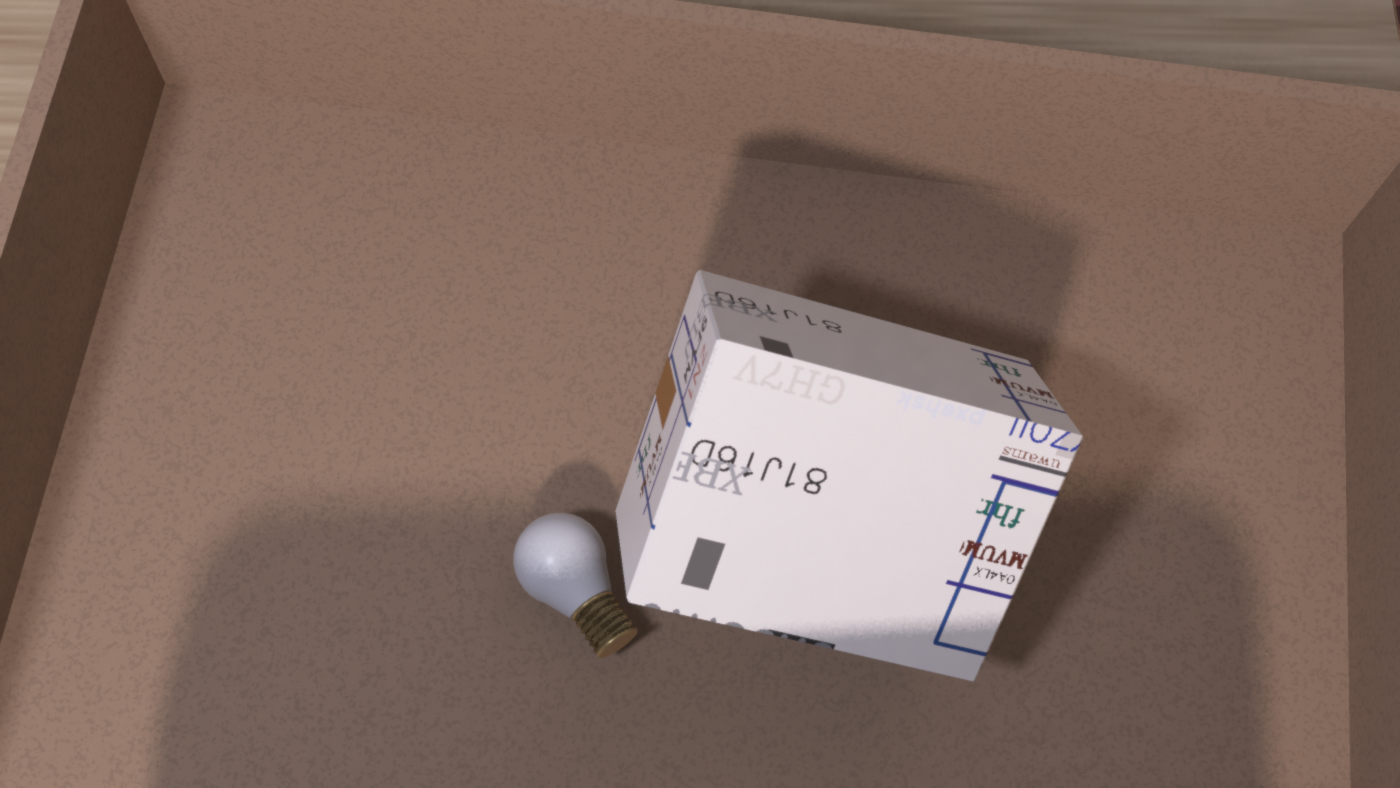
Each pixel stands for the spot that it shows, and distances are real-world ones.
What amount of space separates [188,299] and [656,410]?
16.8 cm

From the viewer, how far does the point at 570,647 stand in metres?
0.497

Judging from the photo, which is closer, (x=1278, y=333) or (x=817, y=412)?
(x=817, y=412)

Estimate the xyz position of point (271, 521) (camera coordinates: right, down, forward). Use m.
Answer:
(-0.127, 0.038, 0.509)

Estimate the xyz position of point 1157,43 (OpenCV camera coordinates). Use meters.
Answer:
(0.156, -0.119, 0.586)

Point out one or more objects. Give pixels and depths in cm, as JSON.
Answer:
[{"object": "bulb", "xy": [572, 578], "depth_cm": 48.1}]

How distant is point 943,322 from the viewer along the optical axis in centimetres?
54.0

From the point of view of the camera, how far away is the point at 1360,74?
0.583m

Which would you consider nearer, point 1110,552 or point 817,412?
point 817,412

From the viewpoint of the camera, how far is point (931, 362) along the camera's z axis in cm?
45.0

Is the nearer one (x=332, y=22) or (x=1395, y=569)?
(x=1395, y=569)

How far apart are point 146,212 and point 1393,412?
1.260 feet

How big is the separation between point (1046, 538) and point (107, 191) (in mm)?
305

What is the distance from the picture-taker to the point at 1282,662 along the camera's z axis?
0.501m

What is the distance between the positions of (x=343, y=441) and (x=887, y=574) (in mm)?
176

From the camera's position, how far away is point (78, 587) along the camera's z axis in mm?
500

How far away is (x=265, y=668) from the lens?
19.39 inches

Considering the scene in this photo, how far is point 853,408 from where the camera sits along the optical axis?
425mm
